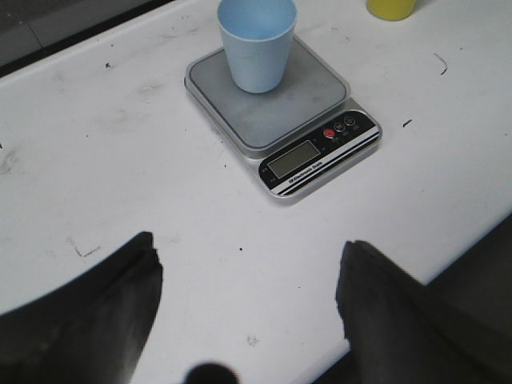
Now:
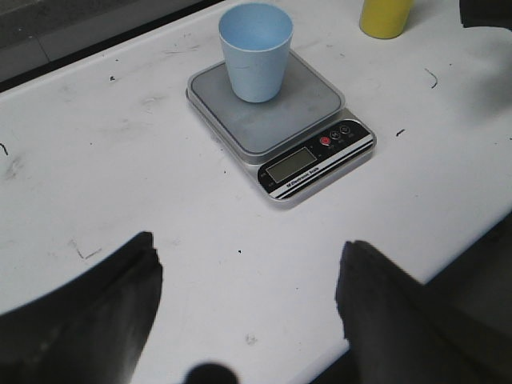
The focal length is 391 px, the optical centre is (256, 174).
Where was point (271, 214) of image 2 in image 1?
[273, 211]
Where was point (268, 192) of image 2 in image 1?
[269, 188]
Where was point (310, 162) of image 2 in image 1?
[313, 156]
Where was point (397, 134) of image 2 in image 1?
[403, 125]
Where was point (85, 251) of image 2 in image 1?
[83, 249]
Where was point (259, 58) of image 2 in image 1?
[260, 49]
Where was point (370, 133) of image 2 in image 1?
[375, 124]
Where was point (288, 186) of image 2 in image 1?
[290, 181]
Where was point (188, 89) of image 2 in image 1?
[186, 78]
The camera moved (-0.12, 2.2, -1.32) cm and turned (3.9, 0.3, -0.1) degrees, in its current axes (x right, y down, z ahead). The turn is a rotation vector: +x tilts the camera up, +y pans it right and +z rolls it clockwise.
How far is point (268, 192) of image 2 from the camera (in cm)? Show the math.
Same point in image 1: (269, 188)
Lens distortion: small
Corrected for the turn = (269, 188) rotated by (-3.9, -0.3, 0.1) degrees = (267, 215)
Parallax in y = 215 - 192 = 23 px
Pixels from centre = 215 - 174 = 41 px
Depth = (focal length · move down - pixels from centre · move ahead) / parallax = (391 · 2.2 - 41 · (-1.32)) / 23 = (860.2 - (-54.12)) / 23 = 914.32 / 23 = 39.8 cm
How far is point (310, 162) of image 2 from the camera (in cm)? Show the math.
Same point in image 1: (313, 156)
Lens distortion: small
Corrected for the turn = (313, 156) rotated by (-3.9, -0.3, 0.1) degrees = (311, 183)
Parallax in y = 183 - 162 = 21 px
Pixels from centre = 183 - 174 = 9 px
Depth = (focal length · move down - pixels from centre · move ahead) / parallax = (391 · 2.2 - 9 · (-1.32)) / 21 = (860.2 - (-11.88)) / 21 = 872.08 / 21 = 41.5 cm
